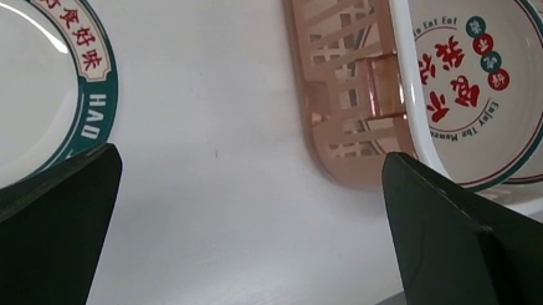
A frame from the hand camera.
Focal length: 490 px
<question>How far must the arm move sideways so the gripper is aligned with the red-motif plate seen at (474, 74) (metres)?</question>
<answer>0.181 right</answer>
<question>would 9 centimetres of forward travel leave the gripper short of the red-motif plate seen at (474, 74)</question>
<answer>yes</answer>
